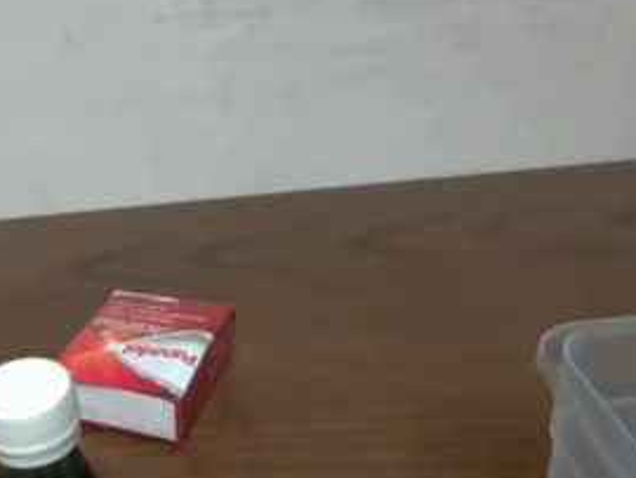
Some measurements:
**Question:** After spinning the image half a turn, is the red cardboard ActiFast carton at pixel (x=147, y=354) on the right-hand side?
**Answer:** yes

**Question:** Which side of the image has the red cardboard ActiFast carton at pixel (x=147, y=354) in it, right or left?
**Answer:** left

